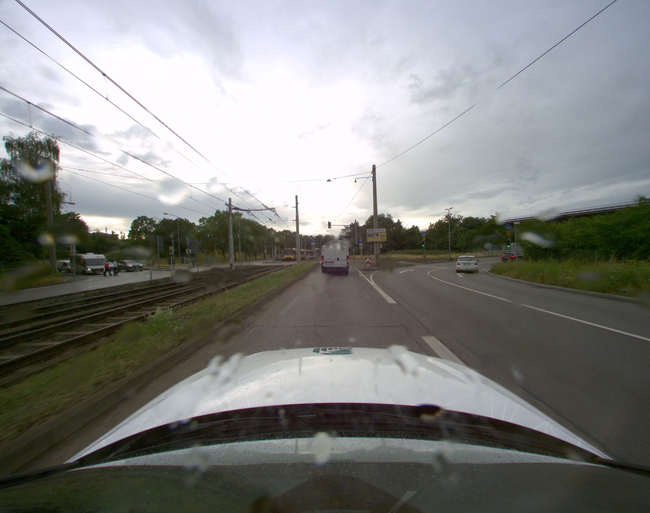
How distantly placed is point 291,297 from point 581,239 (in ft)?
85.0

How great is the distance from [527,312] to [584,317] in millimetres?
1016

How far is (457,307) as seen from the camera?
6.78m

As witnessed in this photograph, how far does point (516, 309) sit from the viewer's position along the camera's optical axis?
21.0ft

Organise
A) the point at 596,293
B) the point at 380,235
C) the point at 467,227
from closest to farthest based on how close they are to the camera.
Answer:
the point at 596,293, the point at 380,235, the point at 467,227

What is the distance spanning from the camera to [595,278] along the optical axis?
965 cm

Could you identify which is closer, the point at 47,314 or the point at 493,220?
the point at 47,314

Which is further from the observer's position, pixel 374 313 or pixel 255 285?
pixel 255 285

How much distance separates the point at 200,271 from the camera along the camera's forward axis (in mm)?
23512

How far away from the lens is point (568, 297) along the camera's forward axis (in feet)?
26.7

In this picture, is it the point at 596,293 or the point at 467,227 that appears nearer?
the point at 596,293

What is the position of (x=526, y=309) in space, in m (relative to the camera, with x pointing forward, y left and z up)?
(6.43, -5.21, -1.42)

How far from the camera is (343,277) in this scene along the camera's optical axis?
52.6ft

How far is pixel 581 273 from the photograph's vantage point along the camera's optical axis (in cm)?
1011

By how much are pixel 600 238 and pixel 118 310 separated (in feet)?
91.0

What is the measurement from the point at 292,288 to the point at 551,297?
9417 millimetres

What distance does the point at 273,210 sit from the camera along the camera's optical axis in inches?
1157

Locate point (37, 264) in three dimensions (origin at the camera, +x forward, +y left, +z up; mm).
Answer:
(27417, 32967, -1022)

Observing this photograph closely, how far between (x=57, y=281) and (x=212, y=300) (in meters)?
24.0

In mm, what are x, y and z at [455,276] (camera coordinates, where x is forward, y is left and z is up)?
(16370, -8448, -1418)

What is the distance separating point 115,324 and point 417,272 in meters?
18.4

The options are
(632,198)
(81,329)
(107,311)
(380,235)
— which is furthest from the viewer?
(380,235)

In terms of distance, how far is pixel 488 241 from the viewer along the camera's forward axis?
61967mm
